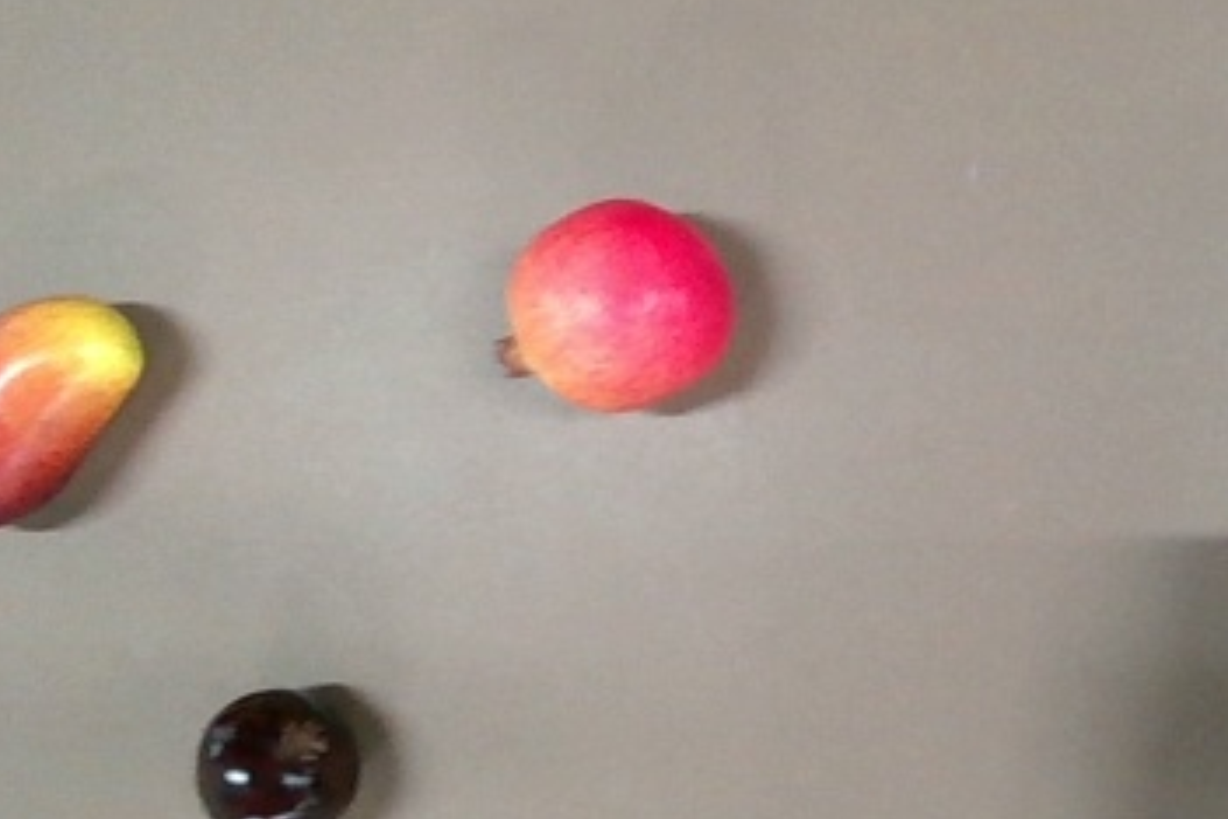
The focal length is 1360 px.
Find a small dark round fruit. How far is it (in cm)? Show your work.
Pixel: (278, 768)
Endpoints: (197, 770), (358, 770)
Size in the image = 358 - 197 = 161 px
Actual size ≈ 5.9 cm
Depth = focal length · actual size / size in the image = 1360 · 5.9 / 161 = 49.8 cm
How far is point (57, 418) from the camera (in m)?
0.532
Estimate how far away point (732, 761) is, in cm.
52.1
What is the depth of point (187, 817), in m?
0.570
